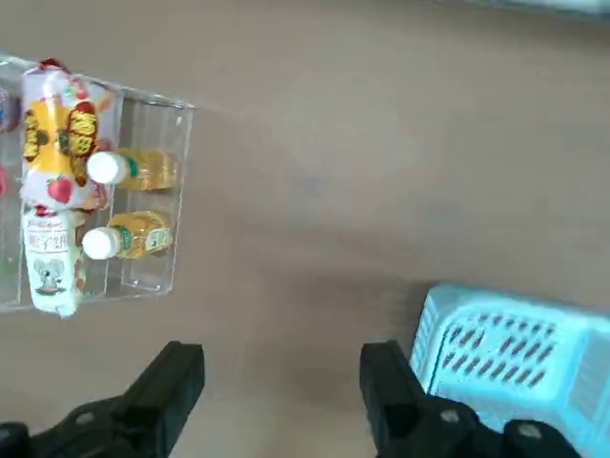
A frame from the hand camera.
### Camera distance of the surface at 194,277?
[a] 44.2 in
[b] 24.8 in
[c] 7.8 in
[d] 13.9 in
b

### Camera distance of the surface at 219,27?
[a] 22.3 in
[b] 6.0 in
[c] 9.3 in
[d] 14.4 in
a

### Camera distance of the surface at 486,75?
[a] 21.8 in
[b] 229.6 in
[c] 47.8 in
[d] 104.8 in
a

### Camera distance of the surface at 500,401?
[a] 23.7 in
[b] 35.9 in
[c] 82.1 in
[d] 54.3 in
a

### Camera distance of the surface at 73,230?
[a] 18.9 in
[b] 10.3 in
a

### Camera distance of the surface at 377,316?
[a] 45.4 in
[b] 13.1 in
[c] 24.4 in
c

